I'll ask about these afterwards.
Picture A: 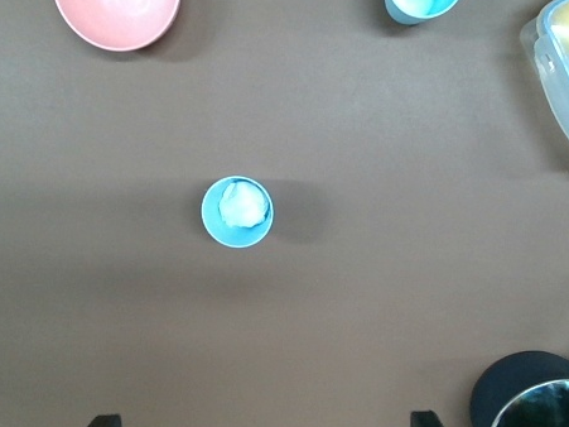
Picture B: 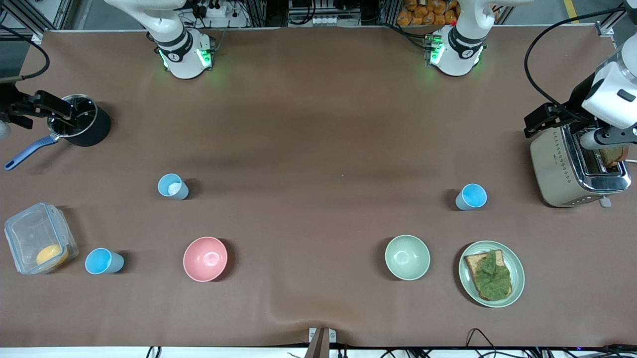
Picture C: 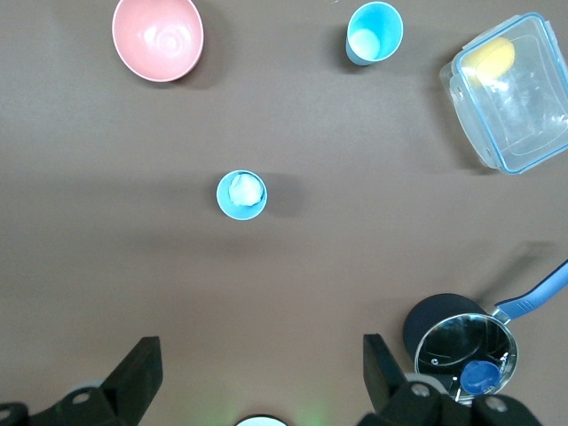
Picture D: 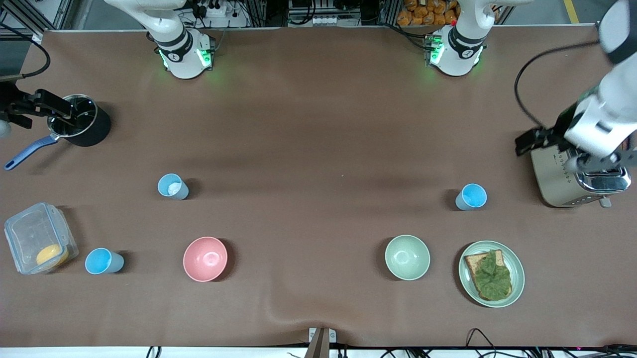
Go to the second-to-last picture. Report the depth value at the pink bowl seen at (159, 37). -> I'd say 54.2 centimetres.
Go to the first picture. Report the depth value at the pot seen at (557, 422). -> About 59.2 centimetres from the camera.
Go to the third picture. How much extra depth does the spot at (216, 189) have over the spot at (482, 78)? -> It's 10.0 centimetres farther away.
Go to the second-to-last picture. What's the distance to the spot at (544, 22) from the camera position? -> The depth is 48.6 centimetres.
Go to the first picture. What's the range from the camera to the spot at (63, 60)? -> The spot at (63, 60) sits about 58.5 centimetres away.
